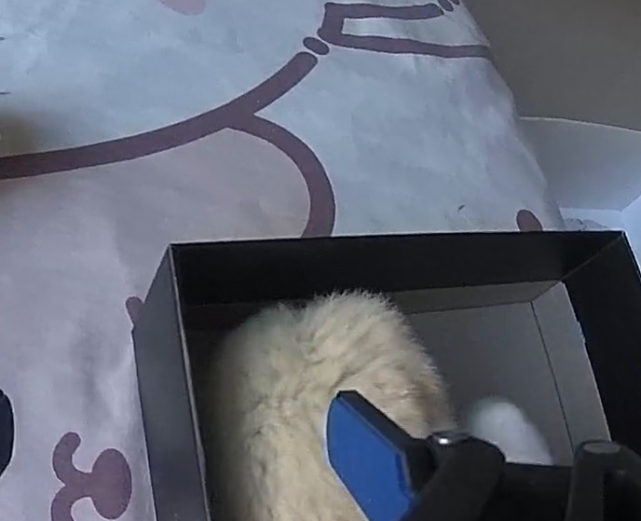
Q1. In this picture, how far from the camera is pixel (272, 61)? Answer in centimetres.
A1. 34.2

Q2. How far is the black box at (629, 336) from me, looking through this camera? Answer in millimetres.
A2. 280

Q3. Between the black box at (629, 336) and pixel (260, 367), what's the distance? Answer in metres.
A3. 0.173

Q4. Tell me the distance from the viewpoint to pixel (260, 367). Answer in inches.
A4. 7.9

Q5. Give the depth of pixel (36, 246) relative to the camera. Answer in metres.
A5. 0.250

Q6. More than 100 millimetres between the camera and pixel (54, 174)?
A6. Yes

